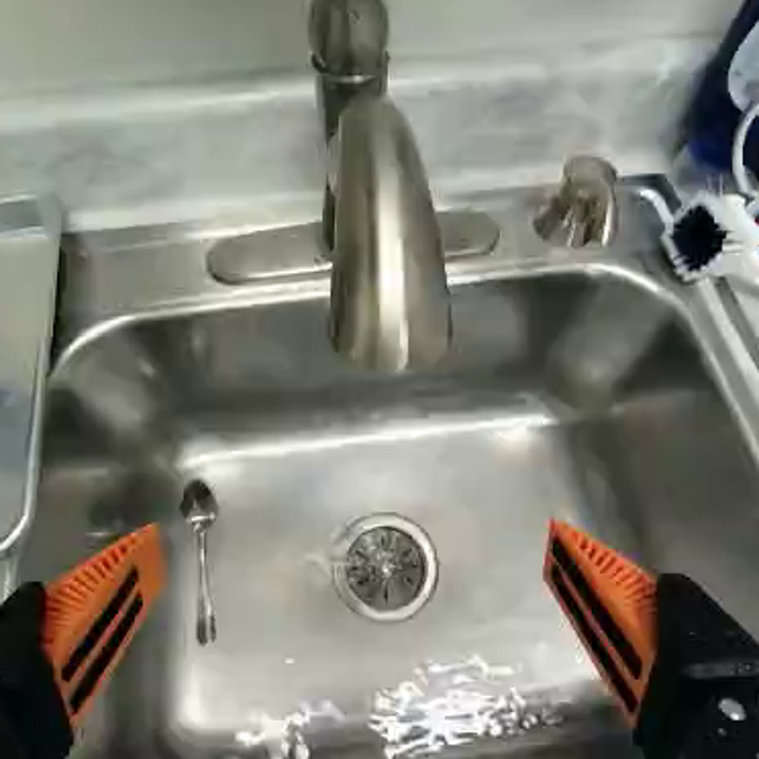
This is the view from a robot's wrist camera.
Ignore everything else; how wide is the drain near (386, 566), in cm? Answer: 11.2
